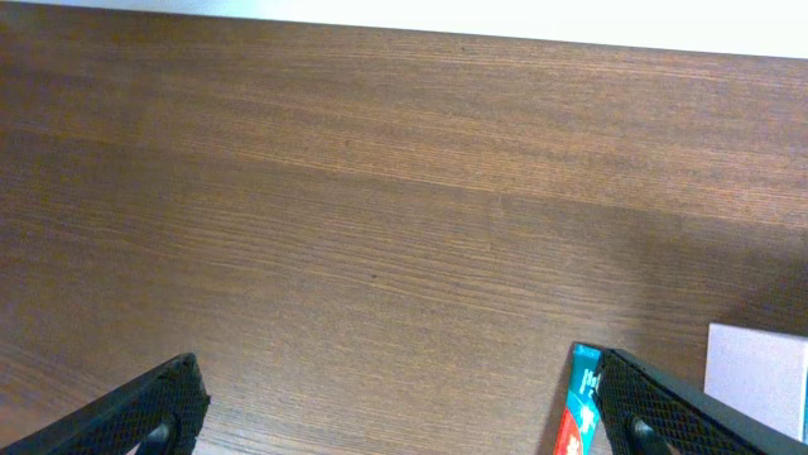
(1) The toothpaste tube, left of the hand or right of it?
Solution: Right, as far as I can tell.
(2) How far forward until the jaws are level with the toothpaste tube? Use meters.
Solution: Roughly 0.154 meters.
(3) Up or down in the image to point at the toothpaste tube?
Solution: Down, in its own frame.
